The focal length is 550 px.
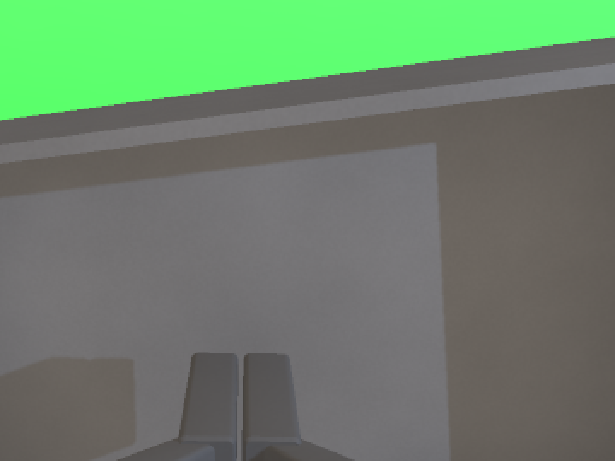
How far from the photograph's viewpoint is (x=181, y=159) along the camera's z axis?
0.379 ft

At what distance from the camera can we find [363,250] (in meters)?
0.127

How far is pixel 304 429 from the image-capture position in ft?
0.470

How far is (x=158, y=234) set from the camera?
0.121 metres

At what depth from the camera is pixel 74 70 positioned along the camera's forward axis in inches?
4.30

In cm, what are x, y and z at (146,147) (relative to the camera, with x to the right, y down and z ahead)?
(-3.6, -1.8, 11.4)

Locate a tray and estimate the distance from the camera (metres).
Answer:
(404, 282), 0.131 metres

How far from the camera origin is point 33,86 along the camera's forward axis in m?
0.110

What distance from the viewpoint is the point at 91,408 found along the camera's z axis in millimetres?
136

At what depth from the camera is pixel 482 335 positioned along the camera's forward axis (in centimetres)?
13.7
